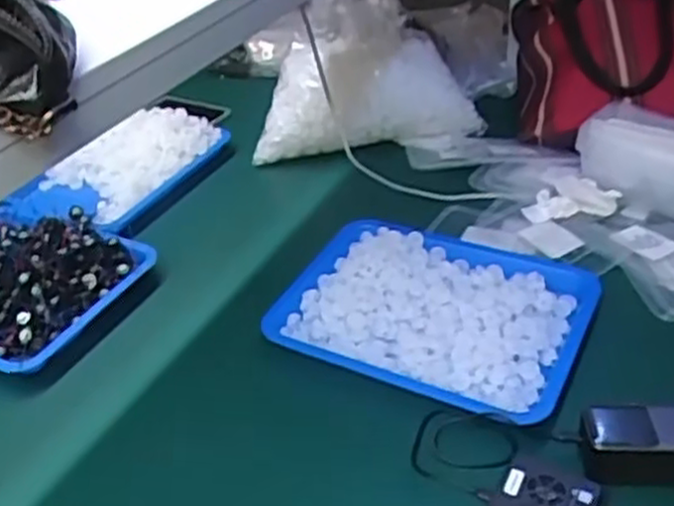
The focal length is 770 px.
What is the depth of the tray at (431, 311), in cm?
88.9
